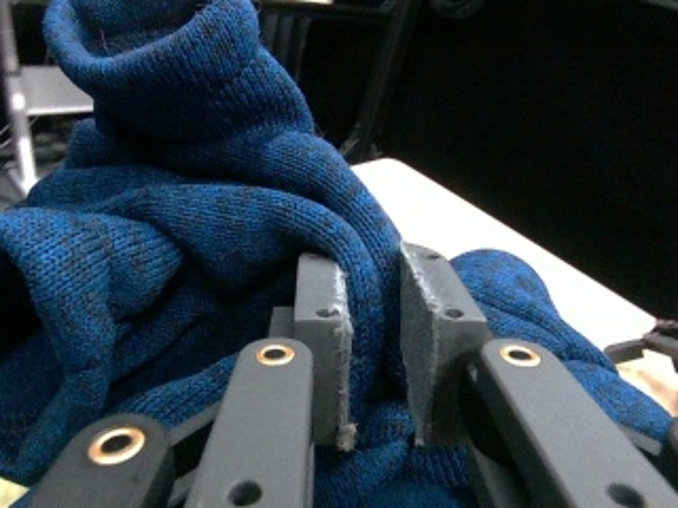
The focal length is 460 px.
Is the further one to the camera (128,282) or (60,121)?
(60,121)

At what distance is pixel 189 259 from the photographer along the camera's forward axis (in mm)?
123

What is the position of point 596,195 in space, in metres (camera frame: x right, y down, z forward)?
(0.704, -0.159, 1.269)

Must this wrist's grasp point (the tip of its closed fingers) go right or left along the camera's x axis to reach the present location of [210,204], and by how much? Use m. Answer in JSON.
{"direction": "left", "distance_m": 0.039}

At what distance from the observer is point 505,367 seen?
7.4 centimetres

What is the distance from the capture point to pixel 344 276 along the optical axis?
0.362 feet

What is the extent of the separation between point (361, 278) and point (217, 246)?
3.7cm

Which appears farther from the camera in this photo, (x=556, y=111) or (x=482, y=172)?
(x=482, y=172)

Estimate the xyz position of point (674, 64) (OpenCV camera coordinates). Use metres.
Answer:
(0.773, -0.437, 1.069)

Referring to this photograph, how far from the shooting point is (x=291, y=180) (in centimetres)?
12.4

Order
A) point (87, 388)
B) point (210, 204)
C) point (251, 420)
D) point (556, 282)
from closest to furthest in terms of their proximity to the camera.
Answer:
point (251, 420) < point (87, 388) < point (210, 204) < point (556, 282)

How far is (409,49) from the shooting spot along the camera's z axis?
1.577 metres

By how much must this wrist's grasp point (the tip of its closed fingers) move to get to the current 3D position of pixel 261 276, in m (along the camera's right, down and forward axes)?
(-0.029, -0.001, 0.014)

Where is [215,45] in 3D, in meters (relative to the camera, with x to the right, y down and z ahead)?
(-0.027, -0.046, 0.100)

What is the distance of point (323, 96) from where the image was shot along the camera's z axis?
1.828 metres

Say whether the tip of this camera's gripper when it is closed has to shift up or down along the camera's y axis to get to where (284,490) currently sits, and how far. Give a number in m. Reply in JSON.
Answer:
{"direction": "down", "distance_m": 0.018}

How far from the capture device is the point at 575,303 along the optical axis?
1.975 ft

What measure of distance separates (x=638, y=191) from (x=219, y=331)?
1.348m

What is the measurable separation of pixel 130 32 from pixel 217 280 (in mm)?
82

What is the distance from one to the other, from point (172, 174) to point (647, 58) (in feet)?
4.320

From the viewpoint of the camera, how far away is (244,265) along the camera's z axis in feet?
0.393

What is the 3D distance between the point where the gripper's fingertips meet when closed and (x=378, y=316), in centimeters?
0.9

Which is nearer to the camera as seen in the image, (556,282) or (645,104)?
(556,282)

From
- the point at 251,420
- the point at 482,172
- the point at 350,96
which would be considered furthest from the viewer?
the point at 350,96

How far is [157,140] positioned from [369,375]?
0.292ft

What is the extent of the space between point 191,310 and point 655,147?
1.337 metres

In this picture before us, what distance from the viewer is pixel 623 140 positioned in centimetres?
118.8
